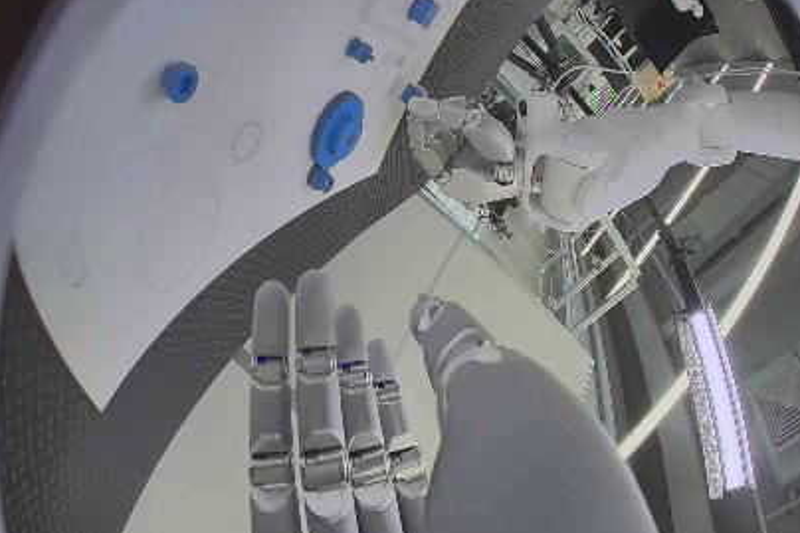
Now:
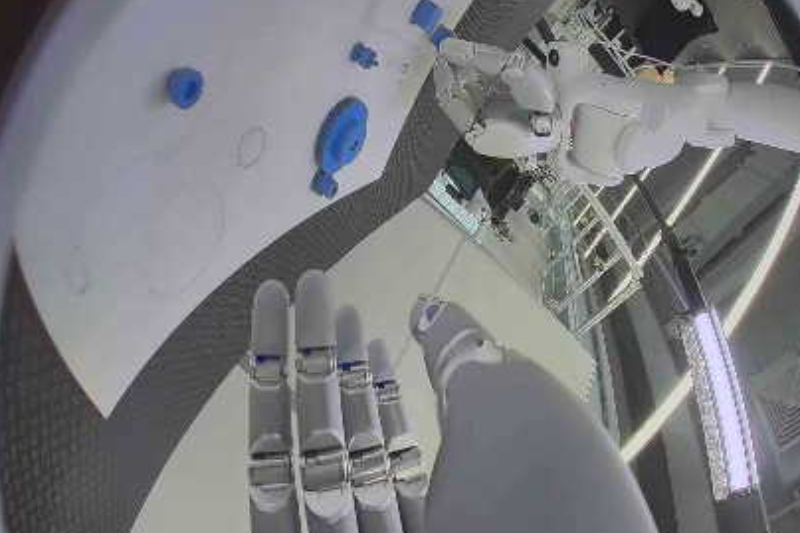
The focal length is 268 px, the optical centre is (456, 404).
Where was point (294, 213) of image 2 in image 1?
[289, 207]
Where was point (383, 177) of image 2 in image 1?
[379, 172]
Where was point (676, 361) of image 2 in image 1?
[672, 360]
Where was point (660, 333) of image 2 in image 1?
[657, 332]
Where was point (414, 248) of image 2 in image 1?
[412, 245]
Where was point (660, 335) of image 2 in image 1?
[657, 334]
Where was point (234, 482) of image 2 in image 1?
[232, 478]
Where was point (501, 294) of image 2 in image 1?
[499, 291]
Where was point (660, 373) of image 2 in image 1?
[657, 372]
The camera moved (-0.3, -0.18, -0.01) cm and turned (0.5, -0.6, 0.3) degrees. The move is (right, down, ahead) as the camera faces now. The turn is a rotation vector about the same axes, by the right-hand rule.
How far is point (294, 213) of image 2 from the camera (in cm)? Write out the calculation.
In image 1: (289, 207)
Lens distortion: too large to triangulate
Estimated depth ≈ 20.8 cm
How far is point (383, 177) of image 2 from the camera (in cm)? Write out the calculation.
In image 1: (379, 172)
Lens distortion: too large to triangulate
Estimated depth ≈ 36.0 cm
